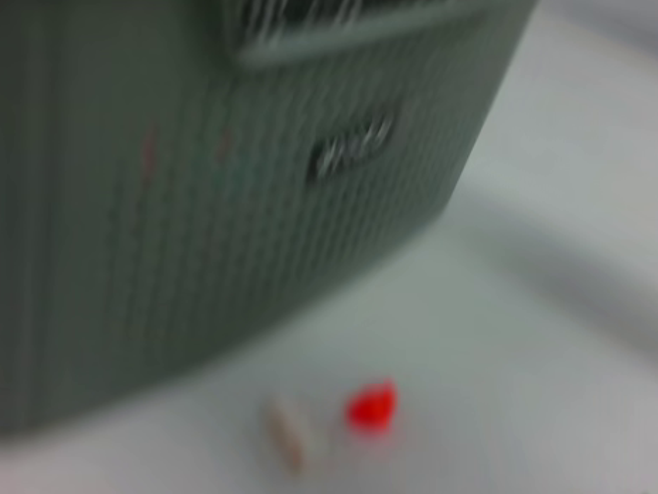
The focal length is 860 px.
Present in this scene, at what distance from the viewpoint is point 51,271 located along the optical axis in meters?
0.25

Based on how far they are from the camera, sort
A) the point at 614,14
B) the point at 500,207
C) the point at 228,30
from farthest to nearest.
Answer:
the point at 614,14 > the point at 500,207 > the point at 228,30

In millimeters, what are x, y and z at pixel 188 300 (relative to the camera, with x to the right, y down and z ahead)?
(-51, 20, 310)

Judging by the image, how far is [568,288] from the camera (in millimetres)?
495

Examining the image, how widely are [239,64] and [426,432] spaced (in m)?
0.19

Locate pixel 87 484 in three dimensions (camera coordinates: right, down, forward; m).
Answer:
(-0.086, 0.084, 0.300)

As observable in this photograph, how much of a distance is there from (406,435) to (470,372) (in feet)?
0.20

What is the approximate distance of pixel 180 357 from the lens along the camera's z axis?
328mm

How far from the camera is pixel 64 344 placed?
27.3 centimetres

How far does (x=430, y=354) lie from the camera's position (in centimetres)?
41.3

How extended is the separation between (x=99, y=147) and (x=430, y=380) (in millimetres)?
214

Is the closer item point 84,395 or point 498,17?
point 84,395

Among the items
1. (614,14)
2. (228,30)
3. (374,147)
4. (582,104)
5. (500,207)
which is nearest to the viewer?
(228,30)

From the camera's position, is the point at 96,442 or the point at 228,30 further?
the point at 96,442

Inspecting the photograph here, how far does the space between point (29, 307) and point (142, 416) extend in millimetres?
93

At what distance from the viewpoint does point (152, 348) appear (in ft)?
1.02

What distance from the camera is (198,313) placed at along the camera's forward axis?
32.1 cm

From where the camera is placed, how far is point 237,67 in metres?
0.26

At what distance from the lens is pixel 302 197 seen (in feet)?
1.08

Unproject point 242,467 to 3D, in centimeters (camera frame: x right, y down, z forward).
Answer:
(-3.3, 8.4, 32.5)

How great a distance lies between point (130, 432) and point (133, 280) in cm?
7.6

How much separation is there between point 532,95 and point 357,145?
43.4 cm

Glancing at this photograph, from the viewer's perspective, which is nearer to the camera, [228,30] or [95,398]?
[228,30]
